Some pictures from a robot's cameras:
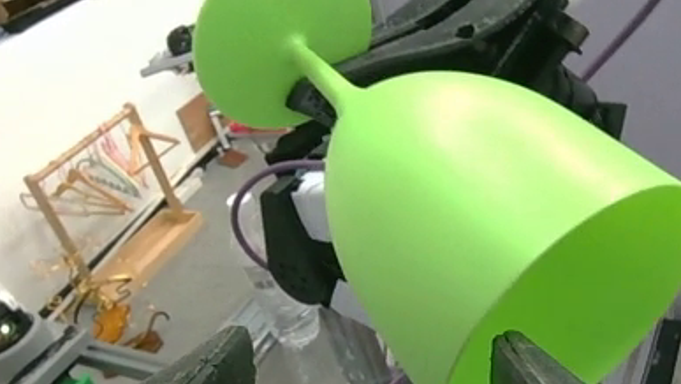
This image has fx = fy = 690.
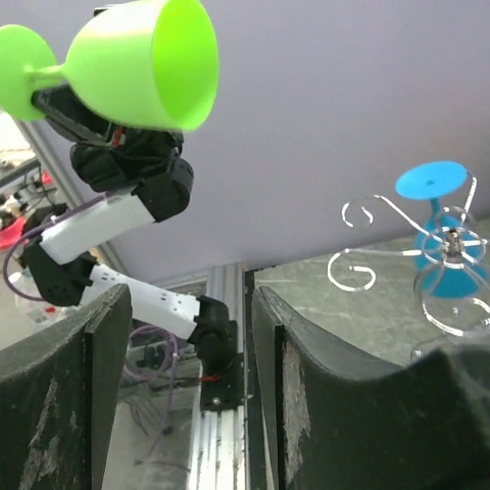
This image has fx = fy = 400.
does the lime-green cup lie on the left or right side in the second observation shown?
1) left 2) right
1)
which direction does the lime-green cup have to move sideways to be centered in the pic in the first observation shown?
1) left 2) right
1)
